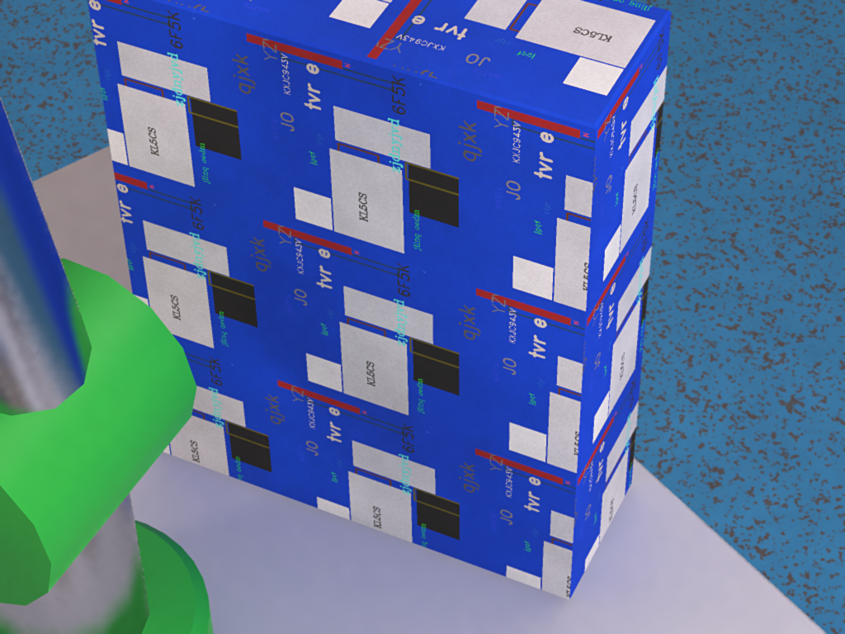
From the camera's point of view, how much farther is the spot at (678,169) than the spot at (523,416)? Use mm. Answer in JSON.
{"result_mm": 1168}
Which one's nearer, the spot at (675,78) or the spot at (184,590)? Answer in JSON.
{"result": "spot at (184,590)"}
I need the actual distance from the box at (400,253) to the spot at (559,512), not the on-screen one. Use mm. Answer in JSON.
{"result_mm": 106}
Camera-to-box at (400,253) range? Use mm. Answer in JSON.
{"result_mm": 633}
